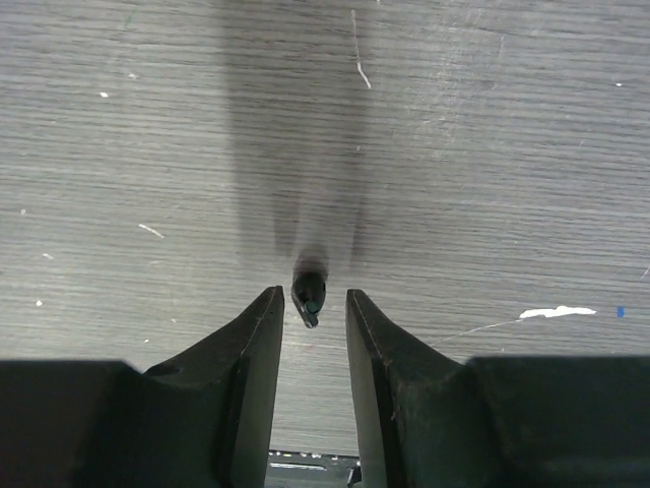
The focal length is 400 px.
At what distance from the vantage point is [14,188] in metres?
0.14

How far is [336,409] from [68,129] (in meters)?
0.19

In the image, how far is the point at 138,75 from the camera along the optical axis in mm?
115

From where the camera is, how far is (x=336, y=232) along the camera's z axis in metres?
0.15

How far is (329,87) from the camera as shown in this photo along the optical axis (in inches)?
4.53

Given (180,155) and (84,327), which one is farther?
(84,327)

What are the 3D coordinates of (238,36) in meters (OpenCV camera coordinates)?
(-0.022, -0.058, 0.107)

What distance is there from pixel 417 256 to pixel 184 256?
92 mm

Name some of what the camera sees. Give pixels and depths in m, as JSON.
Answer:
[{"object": "tiny black earbud", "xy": [309, 295], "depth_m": 0.156}]

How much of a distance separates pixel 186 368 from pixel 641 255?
16.6 cm

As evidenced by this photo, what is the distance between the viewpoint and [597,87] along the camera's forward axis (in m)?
0.11

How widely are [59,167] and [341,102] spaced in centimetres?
9.8

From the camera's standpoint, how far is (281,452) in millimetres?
266

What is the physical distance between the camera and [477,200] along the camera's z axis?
5.40 inches

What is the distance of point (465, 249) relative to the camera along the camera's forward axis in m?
0.15

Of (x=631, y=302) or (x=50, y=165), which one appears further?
(x=631, y=302)

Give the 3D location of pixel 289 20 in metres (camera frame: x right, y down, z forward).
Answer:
(-0.008, -0.060, 0.104)

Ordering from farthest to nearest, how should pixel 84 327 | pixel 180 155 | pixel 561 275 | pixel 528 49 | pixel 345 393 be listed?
pixel 345 393 > pixel 84 327 > pixel 561 275 > pixel 180 155 > pixel 528 49
